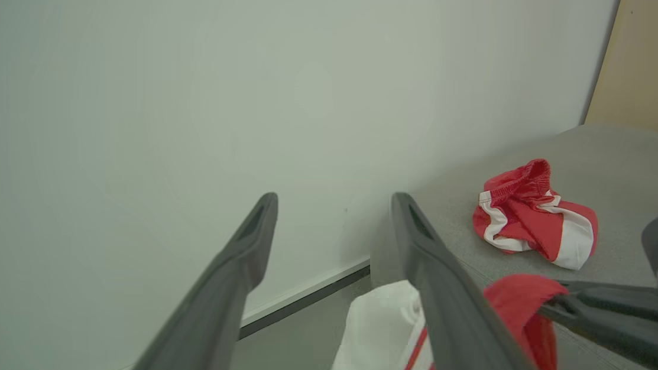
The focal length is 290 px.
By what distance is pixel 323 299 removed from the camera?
2.497ft

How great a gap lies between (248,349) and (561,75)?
135.3cm

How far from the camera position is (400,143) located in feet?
2.353

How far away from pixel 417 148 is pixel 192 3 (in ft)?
1.898

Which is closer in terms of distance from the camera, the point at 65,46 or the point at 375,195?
the point at 65,46

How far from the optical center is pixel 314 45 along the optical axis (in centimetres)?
52.0

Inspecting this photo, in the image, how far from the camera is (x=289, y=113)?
54.2cm

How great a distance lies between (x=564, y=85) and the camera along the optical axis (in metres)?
1.044

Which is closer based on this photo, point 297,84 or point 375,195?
point 297,84

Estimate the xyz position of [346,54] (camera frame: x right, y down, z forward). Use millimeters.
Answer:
(35, -253, 557)

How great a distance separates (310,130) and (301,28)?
181 millimetres

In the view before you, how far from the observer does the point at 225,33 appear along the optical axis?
443 mm

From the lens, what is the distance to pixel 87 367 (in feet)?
1.666

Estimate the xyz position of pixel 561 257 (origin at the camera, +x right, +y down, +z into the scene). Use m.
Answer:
(0.322, 0.101, 0.375)

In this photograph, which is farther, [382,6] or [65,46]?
[382,6]

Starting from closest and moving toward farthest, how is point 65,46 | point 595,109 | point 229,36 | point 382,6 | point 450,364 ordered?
point 450,364
point 65,46
point 229,36
point 382,6
point 595,109

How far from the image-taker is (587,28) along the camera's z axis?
984mm

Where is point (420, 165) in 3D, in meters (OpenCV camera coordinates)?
(0.253, -0.054, 0.784)

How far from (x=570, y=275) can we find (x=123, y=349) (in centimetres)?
77.9

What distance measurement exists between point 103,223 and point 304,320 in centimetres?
48.7

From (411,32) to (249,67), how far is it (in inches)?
14.21

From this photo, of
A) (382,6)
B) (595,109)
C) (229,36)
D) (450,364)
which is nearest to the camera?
(450,364)

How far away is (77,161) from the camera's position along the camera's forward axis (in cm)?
40.3
